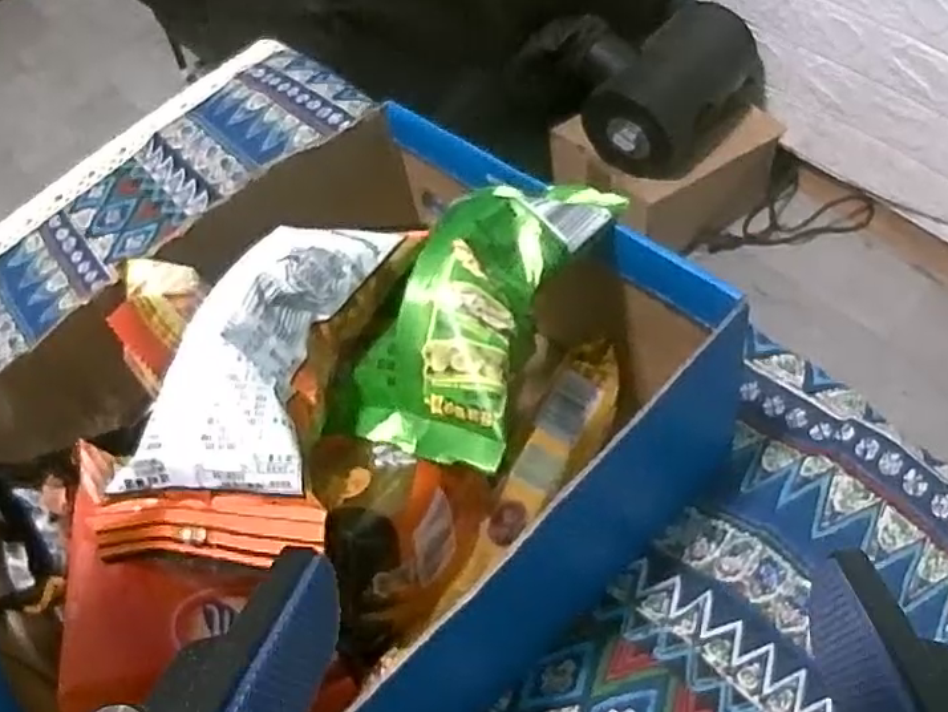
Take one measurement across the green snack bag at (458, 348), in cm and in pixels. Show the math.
Actual size ~ 10.5 cm
Edge pixels: (410, 452), (531, 195)
Size in pixels = sqrt((531 - 410)**2 + (452 - 195)**2) = 284 px
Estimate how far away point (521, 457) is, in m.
0.338
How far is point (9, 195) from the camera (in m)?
1.208
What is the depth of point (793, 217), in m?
0.983
